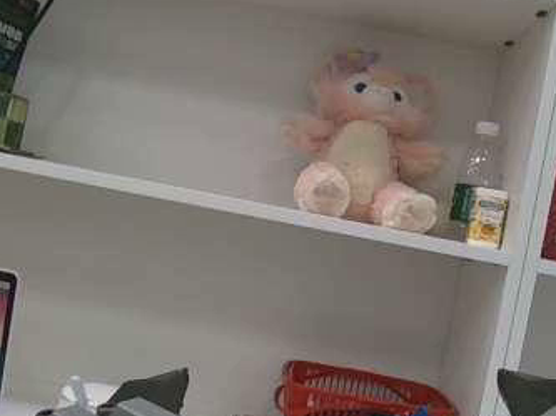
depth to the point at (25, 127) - 42.6 inches.
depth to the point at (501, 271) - 33.0 inches.
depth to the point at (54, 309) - 42.2 inches.
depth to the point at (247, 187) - 42.0 inches.
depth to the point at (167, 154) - 42.2 inches.
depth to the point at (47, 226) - 42.4 inches.
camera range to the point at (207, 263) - 42.0 inches.
